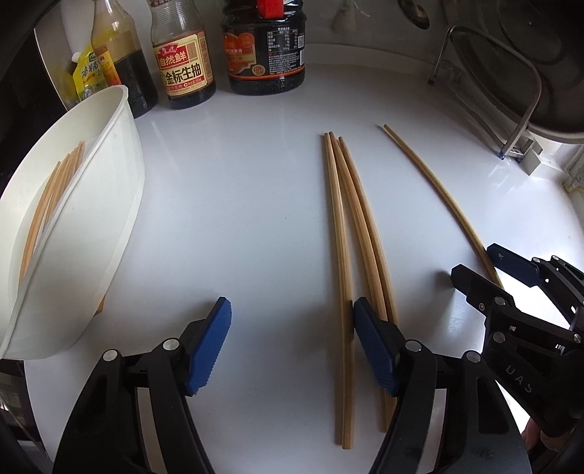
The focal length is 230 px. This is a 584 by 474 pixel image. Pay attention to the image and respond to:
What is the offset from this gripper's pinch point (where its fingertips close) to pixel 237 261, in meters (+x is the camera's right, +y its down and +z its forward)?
(-0.034, -0.023, 0.006)

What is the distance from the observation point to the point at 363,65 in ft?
0.974

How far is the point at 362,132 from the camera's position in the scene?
0.197 meters

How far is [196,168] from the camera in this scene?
17.4cm

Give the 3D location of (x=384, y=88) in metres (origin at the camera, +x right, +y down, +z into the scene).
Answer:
(0.138, -0.234, 0.256)

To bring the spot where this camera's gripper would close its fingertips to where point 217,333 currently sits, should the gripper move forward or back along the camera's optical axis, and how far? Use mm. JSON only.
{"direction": "back", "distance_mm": 37}

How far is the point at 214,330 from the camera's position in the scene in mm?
90

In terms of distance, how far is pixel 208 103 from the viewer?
228mm

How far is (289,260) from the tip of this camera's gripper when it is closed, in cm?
2.5

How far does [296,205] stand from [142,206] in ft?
0.424

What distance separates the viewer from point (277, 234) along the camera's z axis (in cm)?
14.5

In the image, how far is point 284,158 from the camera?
0.579 ft

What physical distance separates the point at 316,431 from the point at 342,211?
141mm

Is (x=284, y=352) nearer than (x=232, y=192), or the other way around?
(x=284, y=352)

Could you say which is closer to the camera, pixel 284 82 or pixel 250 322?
pixel 250 322

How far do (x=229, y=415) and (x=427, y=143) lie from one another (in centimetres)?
29.4

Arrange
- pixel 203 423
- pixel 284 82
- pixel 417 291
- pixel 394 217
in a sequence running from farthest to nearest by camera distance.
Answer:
pixel 284 82 > pixel 394 217 > pixel 417 291 > pixel 203 423

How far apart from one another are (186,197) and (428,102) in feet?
1.182

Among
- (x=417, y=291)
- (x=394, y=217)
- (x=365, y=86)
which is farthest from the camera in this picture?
(x=365, y=86)

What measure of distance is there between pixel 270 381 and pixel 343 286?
69mm

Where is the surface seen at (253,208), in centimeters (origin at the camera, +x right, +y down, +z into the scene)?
(-2.7, -2.5, 15.4)

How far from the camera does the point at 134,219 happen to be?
139 mm

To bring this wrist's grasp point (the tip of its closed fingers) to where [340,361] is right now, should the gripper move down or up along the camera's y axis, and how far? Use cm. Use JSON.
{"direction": "down", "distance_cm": 3.0}

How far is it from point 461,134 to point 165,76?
1.289 feet

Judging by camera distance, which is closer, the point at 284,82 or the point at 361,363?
the point at 361,363

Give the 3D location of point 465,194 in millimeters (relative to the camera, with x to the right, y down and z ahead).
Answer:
(168, -48, 166)

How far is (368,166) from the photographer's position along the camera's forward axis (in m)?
0.174
